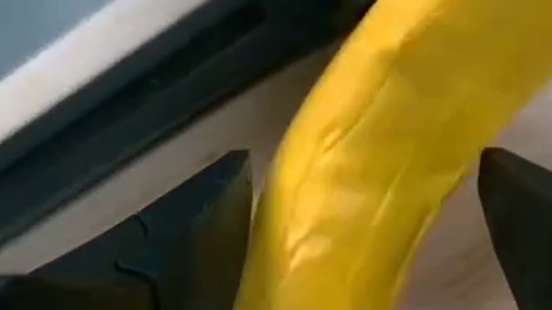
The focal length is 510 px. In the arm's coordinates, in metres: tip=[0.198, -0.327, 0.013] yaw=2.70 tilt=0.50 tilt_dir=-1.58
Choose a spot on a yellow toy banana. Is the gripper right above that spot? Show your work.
Yellow toy banana: pixel (443, 127)
Where the gripper would land: (374, 166)
Gap right in the picture ≈ 0.015 m
Gap up in the picture ≈ 0.009 m
Picture right, in the arm's axes = (cos(yaw), sin(yaw)) = (cos(2.70), sin(2.70)) = (-0.904, 0.427)
Picture up, in the arm's axes = (-sin(yaw), cos(yaw)) = (-0.427, -0.904)
Move = gap right × picture right + gap up × picture up = 0.015 × (-0.904, 0.427) + 0.009 × (-0.427, -0.904) = (-0.017, -0.002) m
Goal = tip + move = (0.198, -0.327) + (-0.017, -0.002) = (0.181, -0.329) m
Length of the move = √((-0.017)² + (-0.002)²) = 0.017 m
Lined up (within 0.02 m)? 0.017 < 0.02, so yes
